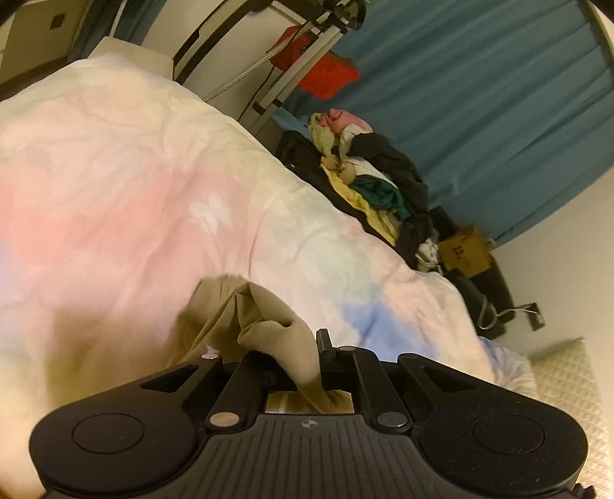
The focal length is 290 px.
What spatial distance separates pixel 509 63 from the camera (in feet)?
3.079

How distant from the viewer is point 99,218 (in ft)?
0.800

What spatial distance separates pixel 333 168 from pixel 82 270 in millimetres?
1075

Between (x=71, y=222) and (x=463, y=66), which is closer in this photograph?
(x=71, y=222)

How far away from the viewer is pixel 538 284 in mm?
1433

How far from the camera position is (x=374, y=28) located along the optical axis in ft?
3.181

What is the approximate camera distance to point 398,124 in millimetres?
1338

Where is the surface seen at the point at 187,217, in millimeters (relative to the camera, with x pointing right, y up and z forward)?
(-148, 62, 315)

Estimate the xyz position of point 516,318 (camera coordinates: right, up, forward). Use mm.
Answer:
(1301, -309, 1472)

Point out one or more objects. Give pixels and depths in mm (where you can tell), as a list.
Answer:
- wall socket (535, 316): 1355 mm
- cardboard box (464, 255): 1561 mm
- quilted cushion (568, 379)

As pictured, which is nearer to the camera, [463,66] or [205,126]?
[205,126]

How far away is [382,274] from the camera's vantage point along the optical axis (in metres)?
0.602

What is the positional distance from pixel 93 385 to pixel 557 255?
2.184 meters

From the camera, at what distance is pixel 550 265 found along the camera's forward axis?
4.614 feet

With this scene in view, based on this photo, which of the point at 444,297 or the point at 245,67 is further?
the point at 245,67

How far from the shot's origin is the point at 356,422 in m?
0.061

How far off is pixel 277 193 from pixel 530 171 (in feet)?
5.807

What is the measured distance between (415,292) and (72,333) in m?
0.650
